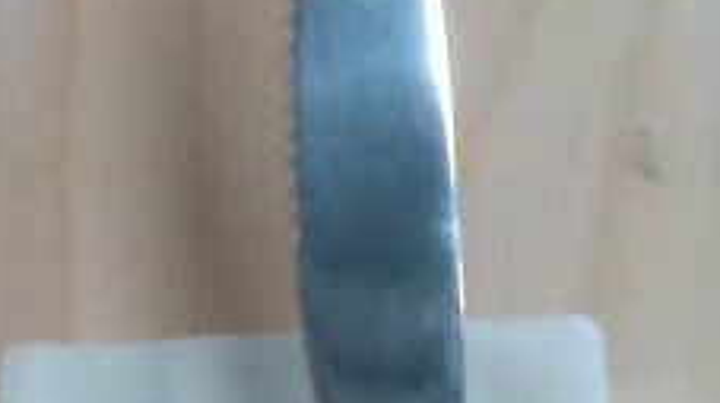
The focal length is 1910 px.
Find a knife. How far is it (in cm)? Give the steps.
Location: (372, 93)
Edges: (300, 248), (459, 241)
Apparent size = sqrt((459 - 300)^2 + (248 - 241)^2) = 159 px
Actual size: about 1.4 cm
Depth = focal length * actual size / apparent size = 1910 * 1.4 / 159 = 16.8 cm
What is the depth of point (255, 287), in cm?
24.6
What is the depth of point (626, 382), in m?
0.237
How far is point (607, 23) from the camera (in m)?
0.252
